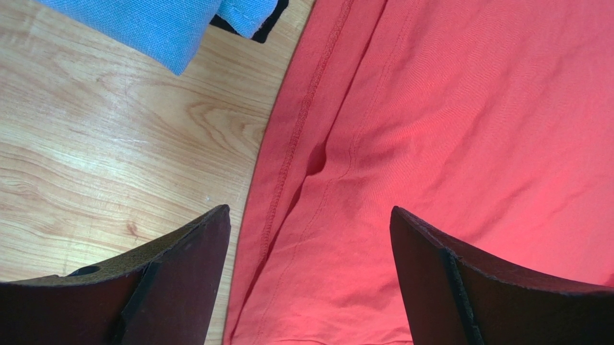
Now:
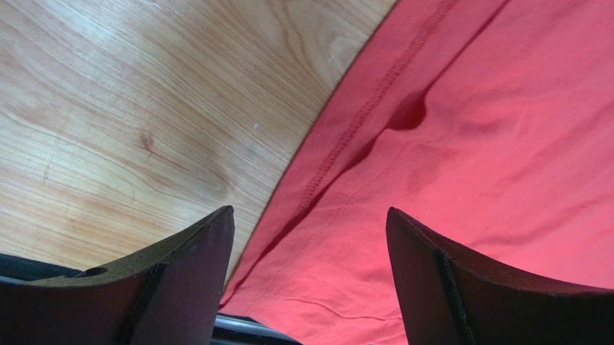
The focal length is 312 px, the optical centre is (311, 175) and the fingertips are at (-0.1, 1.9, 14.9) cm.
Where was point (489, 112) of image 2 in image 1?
[382, 144]
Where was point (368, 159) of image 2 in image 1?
[301, 202]
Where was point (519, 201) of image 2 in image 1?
[451, 204]
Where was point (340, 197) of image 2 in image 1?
[292, 237]
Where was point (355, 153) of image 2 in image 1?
[291, 200]
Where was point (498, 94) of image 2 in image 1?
[382, 130]
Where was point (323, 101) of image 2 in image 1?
[251, 169]
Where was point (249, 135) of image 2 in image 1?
[205, 206]
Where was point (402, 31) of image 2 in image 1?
[289, 109]
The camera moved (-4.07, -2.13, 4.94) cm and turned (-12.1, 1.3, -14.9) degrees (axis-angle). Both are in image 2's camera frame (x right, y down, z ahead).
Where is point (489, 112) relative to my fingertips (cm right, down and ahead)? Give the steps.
Same point in image 1: (382, 144)
Lens distortion: small
With the camera's turn undone = (382, 144) rotated by (12.1, -1.3, 14.9) degrees = (392, 96)
Shift in x = 392 − 489 = -97 px
Pixels from centre = 392 − 311 = 81 px
Depth = (focal length × move right − pixels from centre × move ahead) ÷ shift = (312 × (-4.07) − 81 × 4.94) ÷ (-97) = (-1269.84 − 400.14) ÷ (-97) = -1669.98 ÷ (-97) = 17.2 cm
Right of the camera = (x − centre x) × depth ÷ focal length = (489 − 311) × 17.2 ÷ 312 = 9.8 cm
Down from the camera = (y − centre y) × depth ÷ focal length = (112 − 175) × 17.2 ÷ 312 = -3.5 cm
From the fingertips = (right, down, depth) − fingertips = (9.8, -3.5, 17.2) − (-0.1, 1.9, 14.9) = (9.9, -5.4, 2.3) cm
Would closing now pinch that exact spot? no
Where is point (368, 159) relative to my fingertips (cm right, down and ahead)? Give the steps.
Same point in image 1: (301, 202)
Lens distortion: small
With the camera's turn undone = (301, 202) rotated by (12.1, -1.3, 14.9) degrees = (296, 132)
Shift in x = 296 − 368 = -72 px
Pixels from centre = 296 − 311 = -15 px
Depth = (focal length × move right − pixels from centre × move ahead) ÷ shift = (312 × (-4.07) − (-15) × 4.94) ÷ (-72) = (-1269.84 − (-74.1)) ÷ (-72) = -1195.74 ÷ (-72) = 16.6 cm
Right of the camera = (x − centre x) × depth ÷ focal length = (368 − 311) × 16.6 ÷ 312 = 3.0 cm
Down from the camera = (y − centre y) × depth ÷ focal length = (159 − 175) × 16.6 ÷ 312 = -0.9 cm
From the fingertips = (right, down, depth) − fingertips = (3.0, -0.9, 16.6) − (-0.1, 1.9, 14.9) = (3.1, -2.8, 1.7) cm
Would closing now pinch that exact spot? no
